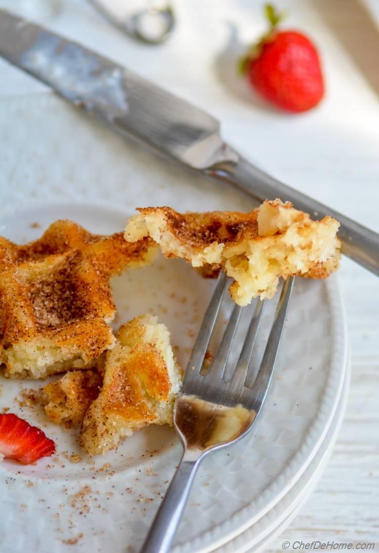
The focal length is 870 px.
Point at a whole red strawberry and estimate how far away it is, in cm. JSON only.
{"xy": [285, 67], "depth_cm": 35.2}
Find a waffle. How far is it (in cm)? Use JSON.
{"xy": [244, 244], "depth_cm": 24.9}
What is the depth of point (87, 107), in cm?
31.1
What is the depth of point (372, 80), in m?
0.379
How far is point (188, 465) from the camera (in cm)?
22.9
